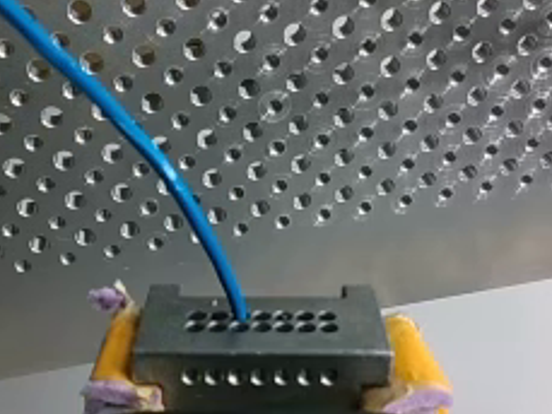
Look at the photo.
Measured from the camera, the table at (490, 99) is 12.9 inches away.
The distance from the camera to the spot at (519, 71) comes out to 12.7 inches.
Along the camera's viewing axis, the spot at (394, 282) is 14.8 inches out.
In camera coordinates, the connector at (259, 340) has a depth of 4.9 inches.
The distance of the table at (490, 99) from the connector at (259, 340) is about 9.3 inches.
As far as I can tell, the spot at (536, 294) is 24.7 inches from the camera.
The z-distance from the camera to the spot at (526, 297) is 24.7 inches.
